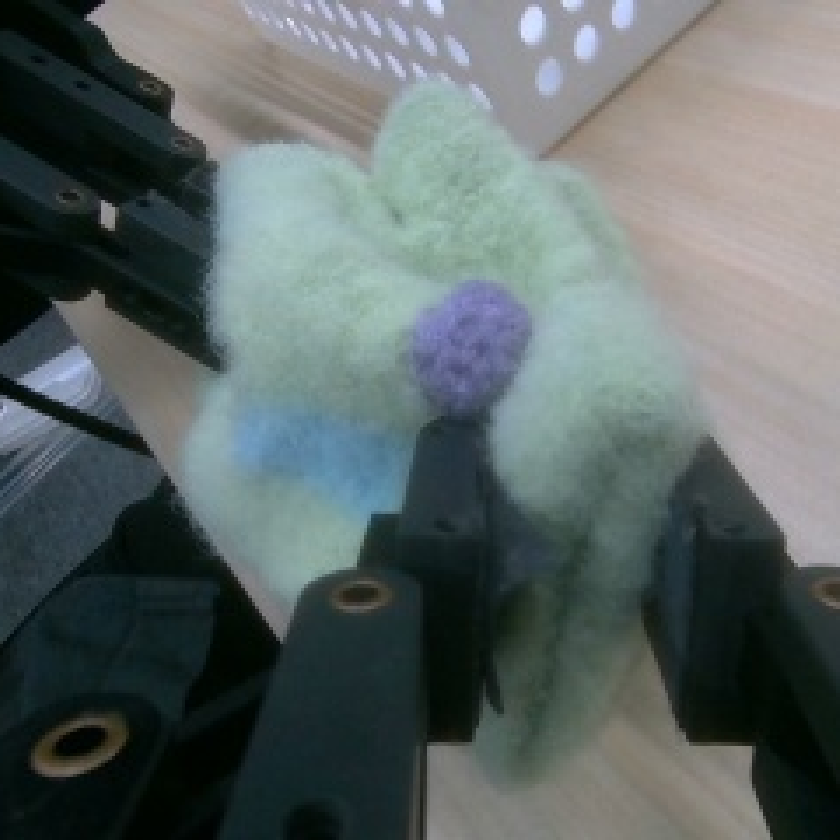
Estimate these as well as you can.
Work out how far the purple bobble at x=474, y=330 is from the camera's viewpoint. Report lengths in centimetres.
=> 9.2 cm
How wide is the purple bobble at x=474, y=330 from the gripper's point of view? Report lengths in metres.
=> 0.015 m
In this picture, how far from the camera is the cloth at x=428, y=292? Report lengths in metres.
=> 0.096 m
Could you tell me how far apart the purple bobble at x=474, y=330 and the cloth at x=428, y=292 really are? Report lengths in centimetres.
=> 0.9 cm
